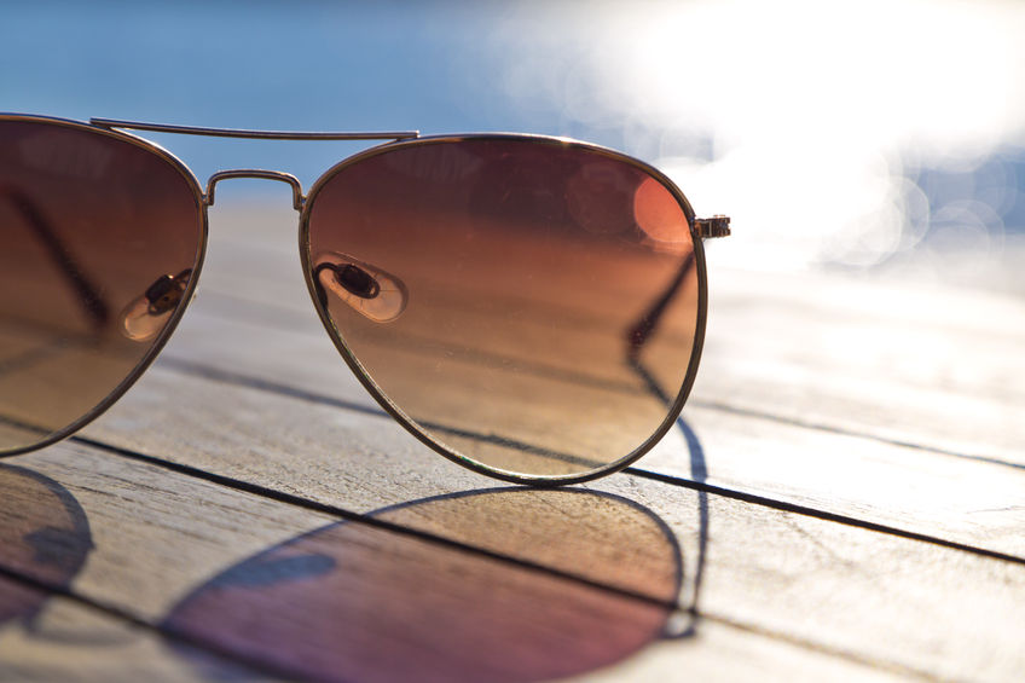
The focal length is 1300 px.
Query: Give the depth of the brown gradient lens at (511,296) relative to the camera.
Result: That's 19 cm.
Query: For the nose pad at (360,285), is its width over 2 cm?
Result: No
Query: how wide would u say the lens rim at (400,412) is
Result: roughly 6 cm
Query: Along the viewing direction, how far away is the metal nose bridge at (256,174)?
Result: 19 cm or so.
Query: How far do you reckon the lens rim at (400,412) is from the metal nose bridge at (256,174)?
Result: Just about 4 cm.
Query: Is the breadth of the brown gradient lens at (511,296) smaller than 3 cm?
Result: No
